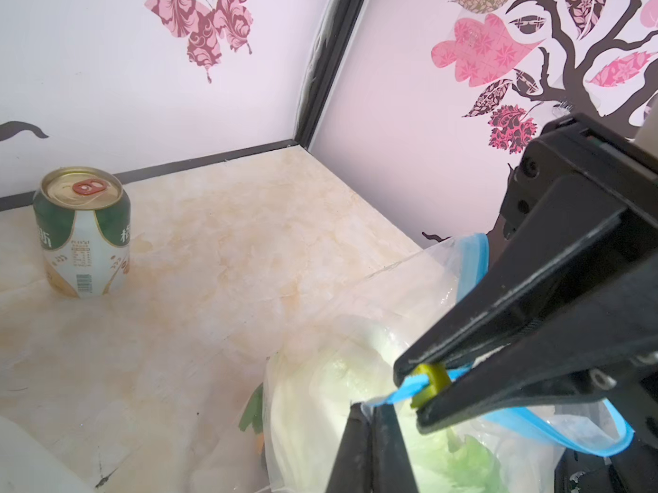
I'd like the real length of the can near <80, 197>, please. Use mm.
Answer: roughly 119mm
